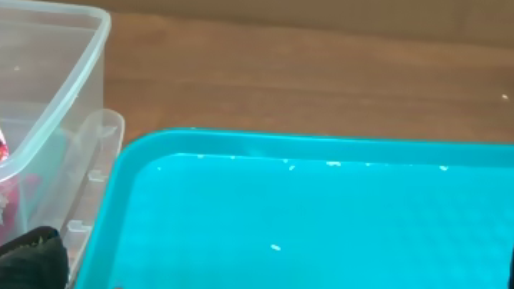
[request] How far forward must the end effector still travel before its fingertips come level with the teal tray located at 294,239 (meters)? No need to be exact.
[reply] 0.16 m
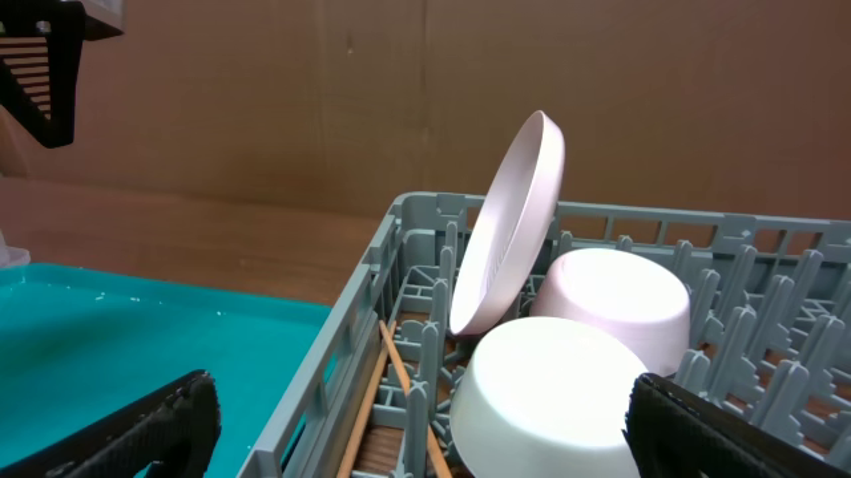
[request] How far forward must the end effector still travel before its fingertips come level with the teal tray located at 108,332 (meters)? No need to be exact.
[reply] 0.25 m
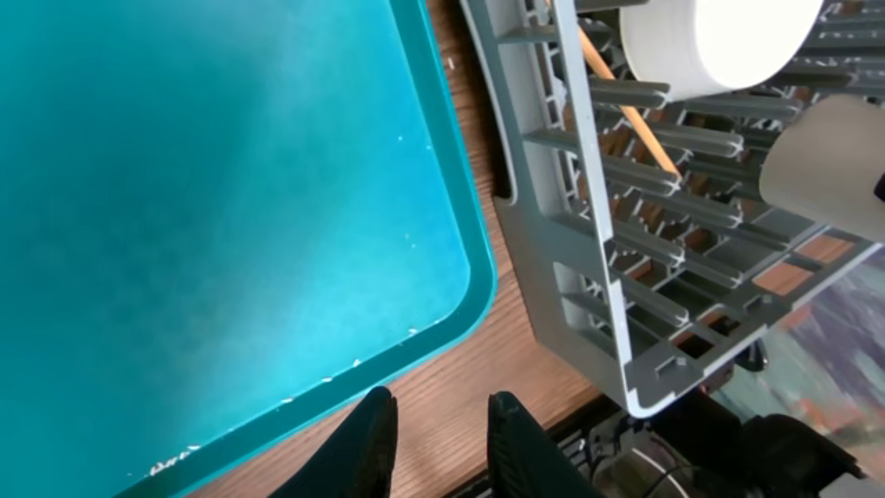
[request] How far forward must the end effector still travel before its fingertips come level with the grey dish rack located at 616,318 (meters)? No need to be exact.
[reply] 0.15 m
